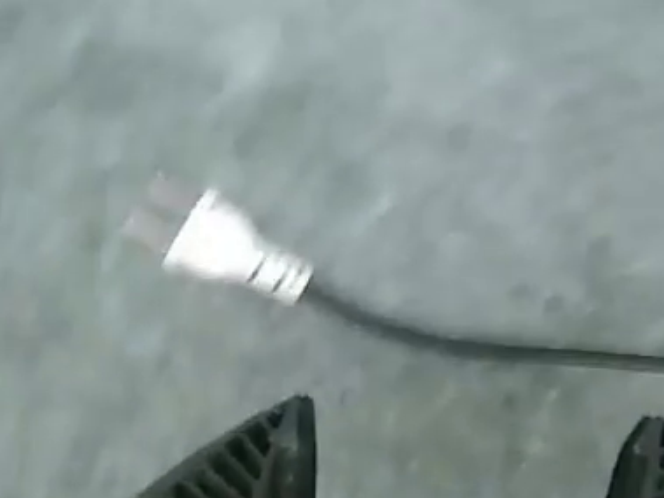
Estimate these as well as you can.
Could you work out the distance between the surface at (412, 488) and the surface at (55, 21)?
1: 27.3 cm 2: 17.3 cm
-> 2
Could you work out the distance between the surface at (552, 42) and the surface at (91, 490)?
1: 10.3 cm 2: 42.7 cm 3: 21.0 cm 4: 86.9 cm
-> 3
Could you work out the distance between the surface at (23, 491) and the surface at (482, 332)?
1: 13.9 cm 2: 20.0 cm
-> 1
